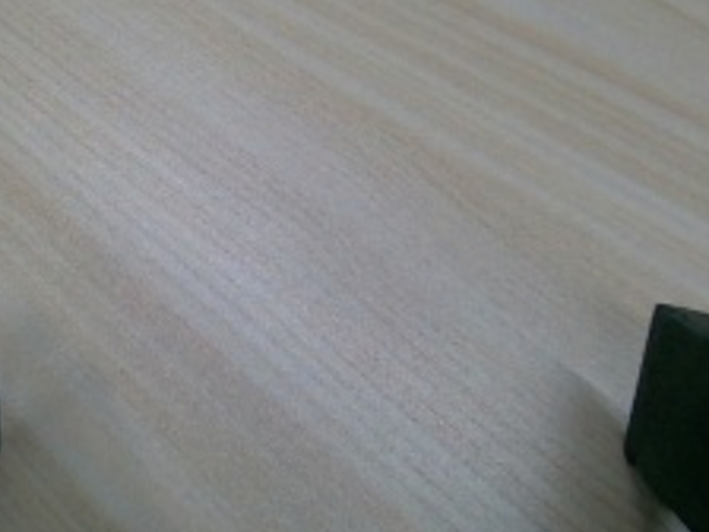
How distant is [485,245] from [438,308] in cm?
1.5

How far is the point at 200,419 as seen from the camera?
98 millimetres

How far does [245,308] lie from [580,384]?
0.171ft

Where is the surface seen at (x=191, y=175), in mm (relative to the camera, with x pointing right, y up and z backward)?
(-29, 16, -118)

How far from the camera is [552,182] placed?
5.02 inches

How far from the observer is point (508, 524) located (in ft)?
0.323

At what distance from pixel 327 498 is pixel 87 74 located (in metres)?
0.089

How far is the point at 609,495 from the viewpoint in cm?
10.2

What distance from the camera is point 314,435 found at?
100 mm

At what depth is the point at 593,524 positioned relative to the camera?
100mm

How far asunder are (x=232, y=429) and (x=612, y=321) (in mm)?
62

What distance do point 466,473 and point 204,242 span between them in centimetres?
5.4

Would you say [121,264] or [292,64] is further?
[292,64]

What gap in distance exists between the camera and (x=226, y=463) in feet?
0.315

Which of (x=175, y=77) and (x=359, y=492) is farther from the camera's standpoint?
(x=175, y=77)

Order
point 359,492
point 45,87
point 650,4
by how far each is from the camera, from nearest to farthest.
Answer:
point 359,492, point 45,87, point 650,4

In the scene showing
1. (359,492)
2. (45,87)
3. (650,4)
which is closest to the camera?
(359,492)

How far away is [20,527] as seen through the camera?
0.287 feet

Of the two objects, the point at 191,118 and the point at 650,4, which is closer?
the point at 191,118

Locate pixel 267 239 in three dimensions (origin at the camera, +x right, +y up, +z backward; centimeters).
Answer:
(-1.5, 0.4, -11.4)

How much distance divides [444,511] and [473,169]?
5.9 centimetres

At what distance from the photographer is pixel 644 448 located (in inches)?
3.94

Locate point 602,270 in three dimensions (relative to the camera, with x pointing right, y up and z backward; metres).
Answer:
(0.040, -0.001, -0.120)
